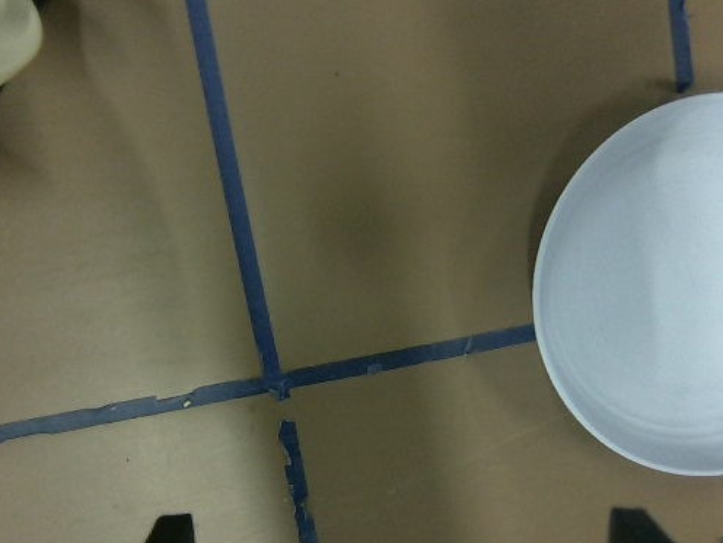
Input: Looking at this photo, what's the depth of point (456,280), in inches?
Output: 14.4 inches
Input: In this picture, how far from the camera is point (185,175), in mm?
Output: 344 millimeters
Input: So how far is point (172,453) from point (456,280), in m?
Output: 0.179 meters
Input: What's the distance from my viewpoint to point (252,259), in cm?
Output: 35.2 centimeters
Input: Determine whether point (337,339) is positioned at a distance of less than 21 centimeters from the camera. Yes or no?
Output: no
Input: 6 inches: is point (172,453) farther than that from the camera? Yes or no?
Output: yes
